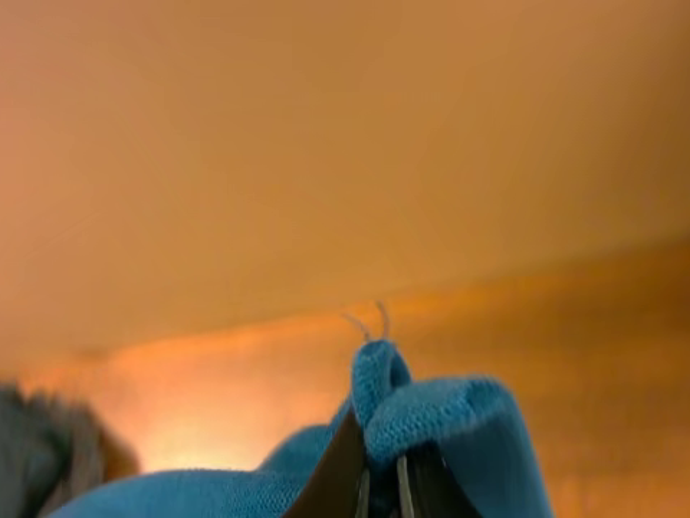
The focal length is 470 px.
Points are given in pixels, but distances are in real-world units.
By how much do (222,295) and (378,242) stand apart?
267 mm

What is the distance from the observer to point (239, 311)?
2.510 feet

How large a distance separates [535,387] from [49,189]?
0.635m

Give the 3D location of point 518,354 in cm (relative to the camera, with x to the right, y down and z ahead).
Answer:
(22.4, 12.3, 58.7)

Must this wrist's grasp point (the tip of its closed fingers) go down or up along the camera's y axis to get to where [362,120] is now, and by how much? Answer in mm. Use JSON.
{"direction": "up", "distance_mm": 180}

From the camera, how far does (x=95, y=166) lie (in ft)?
1.828

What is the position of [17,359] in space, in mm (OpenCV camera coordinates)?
(-607, 186, 911)

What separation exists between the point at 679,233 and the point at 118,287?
80.2 centimetres

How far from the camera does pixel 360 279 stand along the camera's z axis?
69.1cm

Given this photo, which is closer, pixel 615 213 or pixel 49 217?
pixel 615 213

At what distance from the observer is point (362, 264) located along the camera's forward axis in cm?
66.2

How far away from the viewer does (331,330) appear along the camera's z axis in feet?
2.383

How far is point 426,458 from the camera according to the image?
6.9 centimetres

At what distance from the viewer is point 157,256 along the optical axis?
0.669m

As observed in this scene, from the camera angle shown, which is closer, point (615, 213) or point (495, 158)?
point (495, 158)

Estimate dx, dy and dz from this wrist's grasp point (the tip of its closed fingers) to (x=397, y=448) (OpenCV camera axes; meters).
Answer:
(0.001, -0.005, -0.023)

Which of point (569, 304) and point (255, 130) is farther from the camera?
point (569, 304)

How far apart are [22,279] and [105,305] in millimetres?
116

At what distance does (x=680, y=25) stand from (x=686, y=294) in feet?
1.067

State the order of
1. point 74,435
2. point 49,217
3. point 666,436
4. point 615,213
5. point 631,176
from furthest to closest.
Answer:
point 74,435, point 49,217, point 615,213, point 631,176, point 666,436

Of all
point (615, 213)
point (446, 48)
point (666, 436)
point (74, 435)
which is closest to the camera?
point (446, 48)

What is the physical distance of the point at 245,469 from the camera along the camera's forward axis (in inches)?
24.77

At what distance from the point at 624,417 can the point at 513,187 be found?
28.9cm

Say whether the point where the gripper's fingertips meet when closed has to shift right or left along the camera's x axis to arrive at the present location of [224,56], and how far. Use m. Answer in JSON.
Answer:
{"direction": "left", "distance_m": 0.120}

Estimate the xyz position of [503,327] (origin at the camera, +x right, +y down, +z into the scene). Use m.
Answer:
(0.217, 0.093, 0.620)

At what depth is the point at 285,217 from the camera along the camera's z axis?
1.971 feet

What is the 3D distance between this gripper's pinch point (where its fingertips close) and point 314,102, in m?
0.432
